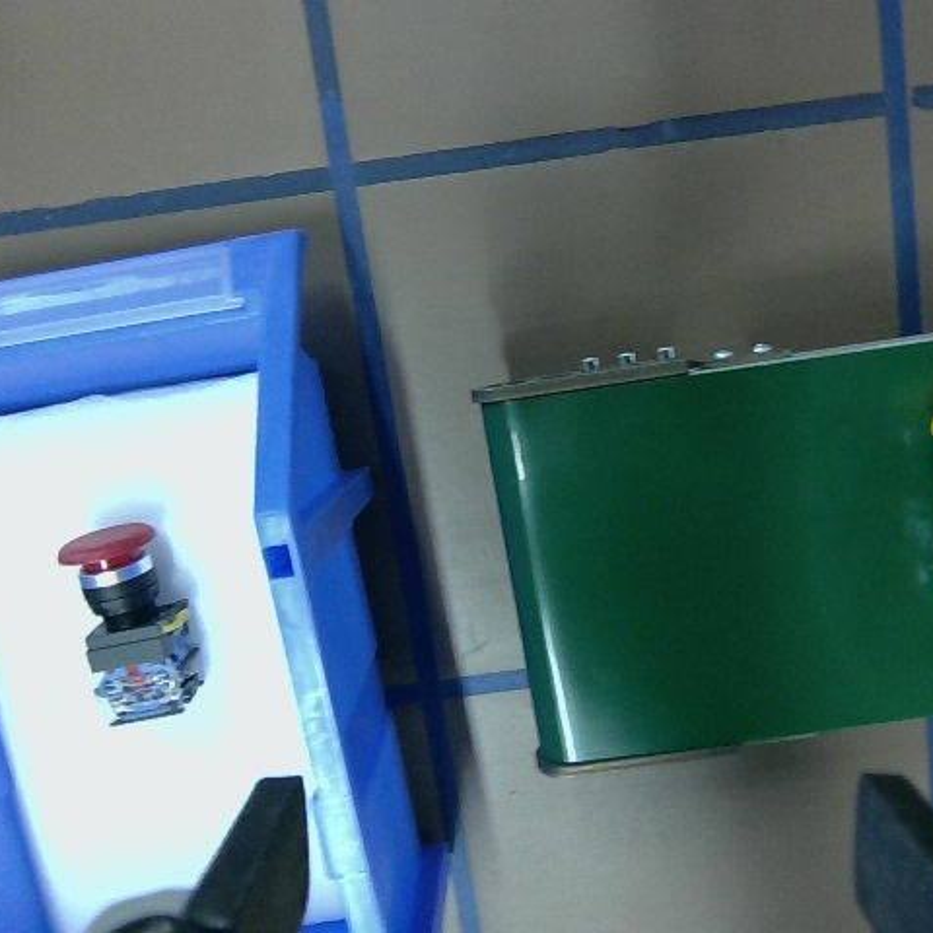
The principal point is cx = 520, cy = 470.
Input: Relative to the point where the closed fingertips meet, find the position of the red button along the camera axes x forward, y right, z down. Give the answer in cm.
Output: 19.5, -17.5, -2.6
